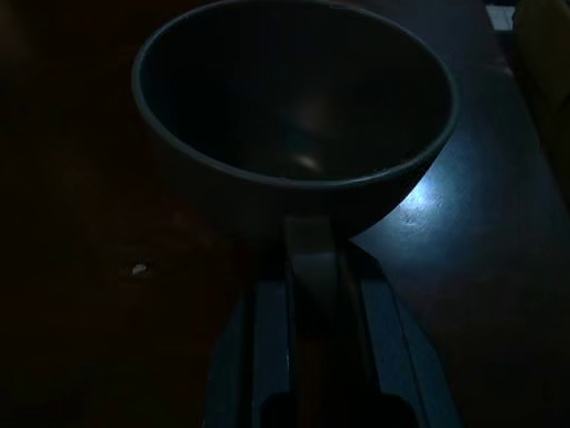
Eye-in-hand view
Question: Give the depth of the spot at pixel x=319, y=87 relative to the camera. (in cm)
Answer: 18.5 cm

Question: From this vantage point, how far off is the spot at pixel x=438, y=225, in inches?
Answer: 7.9 in

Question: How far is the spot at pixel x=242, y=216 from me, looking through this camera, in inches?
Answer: 4.4 in

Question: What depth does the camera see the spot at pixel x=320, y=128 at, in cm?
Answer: 19.0 cm

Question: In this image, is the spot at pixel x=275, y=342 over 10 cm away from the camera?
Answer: no

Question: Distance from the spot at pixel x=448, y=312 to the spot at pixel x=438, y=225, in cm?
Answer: 4.3 cm

